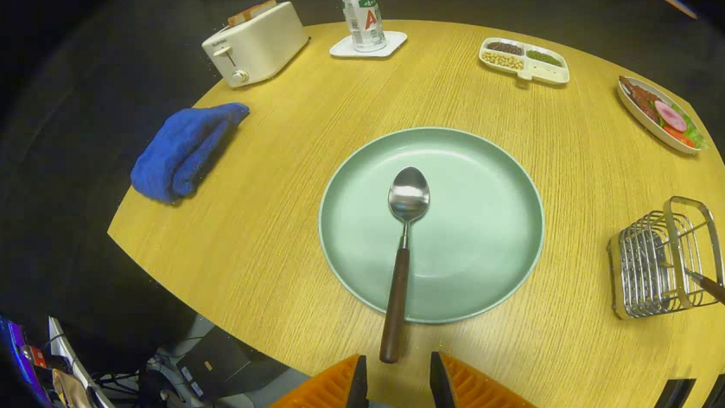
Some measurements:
Pixel 238,396 appears at a camera distance of 845mm.
The green plate at 488,211 appears at a camera distance of 250mm.
The spoon at 402,255 appears at a camera distance of 225mm.
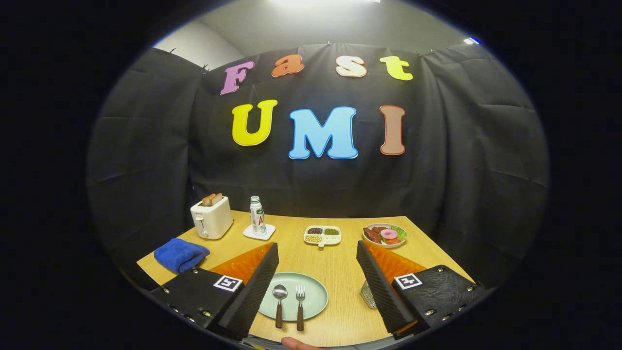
The spoon at 279,297 appears at a camera distance of 295mm.
The worktop at 340,262 appears at a camera distance of 478mm.
The plate at 311,297 appears at a camera distance of 308mm.
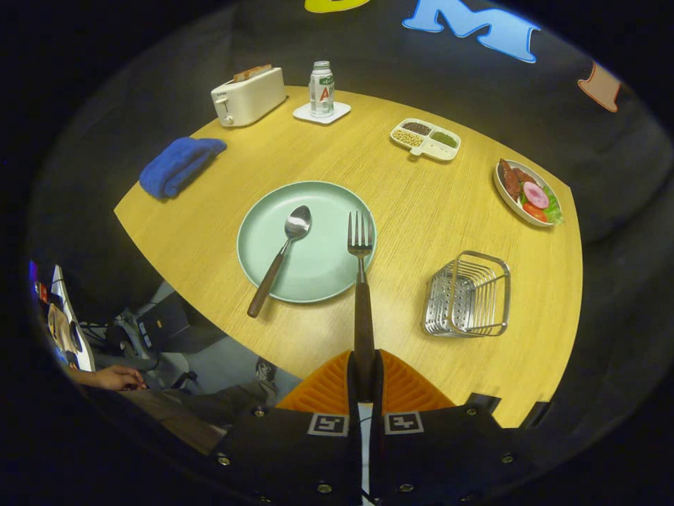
Pixel 281,265 appears at a camera distance of 303mm.
Pixel 550,275 appears at a camera distance of 298mm.
The spoon at 281,256 appears at a camera distance of 307mm.
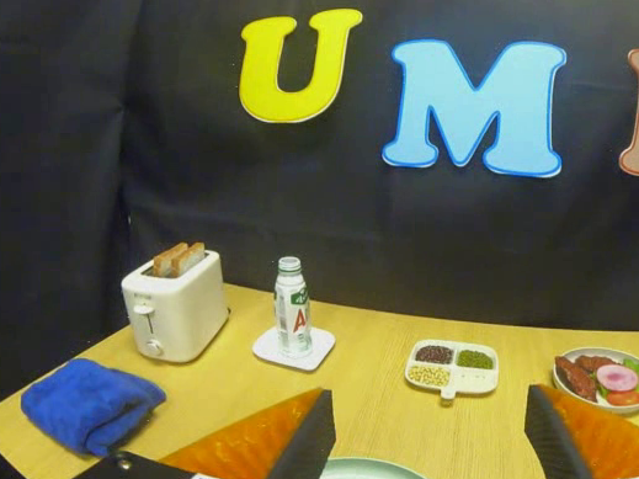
The light wooden table at 477,456 appears at a camera distance of 426mm.
Pixel 385,436 appears at a camera distance of 490mm.
Pixel 384,4 appears at a camera distance of 755mm.
